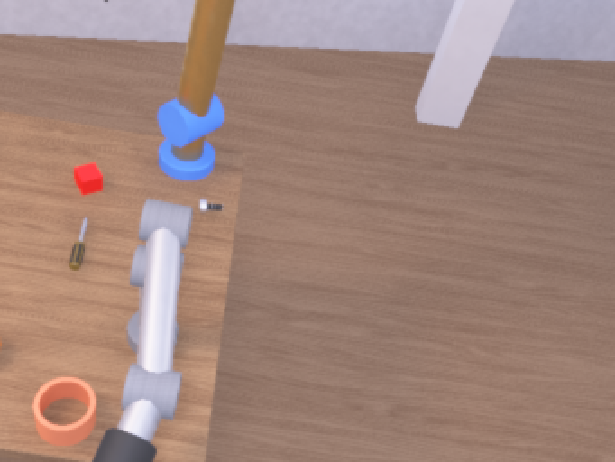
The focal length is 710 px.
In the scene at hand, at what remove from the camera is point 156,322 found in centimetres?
98.9

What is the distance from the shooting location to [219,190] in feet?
4.964

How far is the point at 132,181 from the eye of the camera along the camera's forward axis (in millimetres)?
1478

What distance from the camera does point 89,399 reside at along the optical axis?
3.513ft

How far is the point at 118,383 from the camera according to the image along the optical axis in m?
1.139

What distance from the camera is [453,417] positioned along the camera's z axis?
7.753 feet

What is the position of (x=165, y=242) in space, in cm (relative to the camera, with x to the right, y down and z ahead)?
(-21.4, 1.8, 104.5)

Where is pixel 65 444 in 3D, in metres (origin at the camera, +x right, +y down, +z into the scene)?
(-0.367, 0.325, 1.044)

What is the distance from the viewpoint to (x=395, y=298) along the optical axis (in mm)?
2677

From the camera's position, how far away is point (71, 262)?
1.267m

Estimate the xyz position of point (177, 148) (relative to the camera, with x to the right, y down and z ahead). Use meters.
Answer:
(-0.277, -0.174, 1.486)

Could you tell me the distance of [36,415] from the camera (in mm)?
1019
